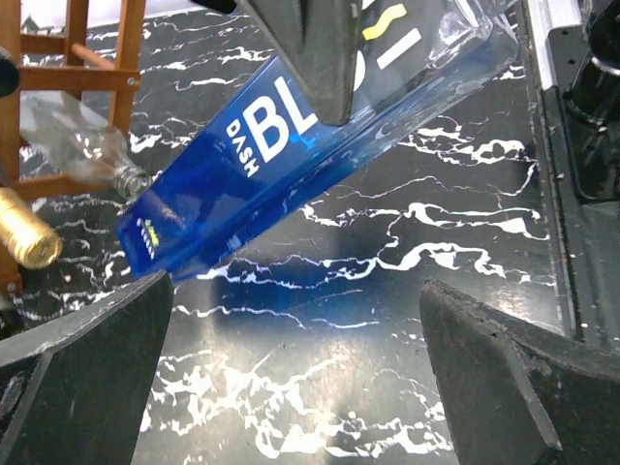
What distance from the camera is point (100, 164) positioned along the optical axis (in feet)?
1.216

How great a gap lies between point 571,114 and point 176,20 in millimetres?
510

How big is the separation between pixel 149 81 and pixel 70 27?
0.359 feet

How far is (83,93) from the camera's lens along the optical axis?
0.553m

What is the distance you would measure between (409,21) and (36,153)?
529 mm

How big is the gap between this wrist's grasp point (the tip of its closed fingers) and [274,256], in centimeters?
23.1

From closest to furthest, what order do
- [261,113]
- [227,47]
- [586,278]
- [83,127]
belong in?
[261,113] → [586,278] → [83,127] → [227,47]

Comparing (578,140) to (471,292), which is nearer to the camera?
(471,292)

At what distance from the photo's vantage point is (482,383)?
10.0 cm

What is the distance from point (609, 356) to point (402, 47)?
12.7cm

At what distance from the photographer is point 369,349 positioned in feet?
1.057

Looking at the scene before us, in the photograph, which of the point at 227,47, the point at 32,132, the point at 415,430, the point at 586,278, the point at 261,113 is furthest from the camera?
the point at 227,47

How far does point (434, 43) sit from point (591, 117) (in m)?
0.282

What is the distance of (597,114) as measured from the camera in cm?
35.5

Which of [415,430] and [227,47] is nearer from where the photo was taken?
[415,430]

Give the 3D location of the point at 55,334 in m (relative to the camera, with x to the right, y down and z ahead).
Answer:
(-0.056, 0.023, 0.091)

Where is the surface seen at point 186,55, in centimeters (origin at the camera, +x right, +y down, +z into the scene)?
(-16.2, -23.2, 54.6)

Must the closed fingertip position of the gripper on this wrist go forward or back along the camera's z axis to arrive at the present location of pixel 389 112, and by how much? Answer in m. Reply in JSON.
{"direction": "forward", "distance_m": 0.025}

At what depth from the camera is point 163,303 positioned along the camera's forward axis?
140mm

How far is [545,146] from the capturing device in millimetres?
371

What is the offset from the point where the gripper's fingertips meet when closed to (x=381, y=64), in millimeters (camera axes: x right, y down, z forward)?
(34, -86, 19)

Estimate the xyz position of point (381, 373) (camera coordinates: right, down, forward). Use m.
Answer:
(0.053, 0.105, 0.312)

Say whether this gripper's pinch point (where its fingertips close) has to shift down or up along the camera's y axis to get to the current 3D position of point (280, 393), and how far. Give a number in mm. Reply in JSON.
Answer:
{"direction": "down", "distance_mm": 105}

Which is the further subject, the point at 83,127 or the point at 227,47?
the point at 227,47

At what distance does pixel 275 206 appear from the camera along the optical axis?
225 mm

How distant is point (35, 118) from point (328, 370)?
14.63 inches

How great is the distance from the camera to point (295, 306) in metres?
0.351
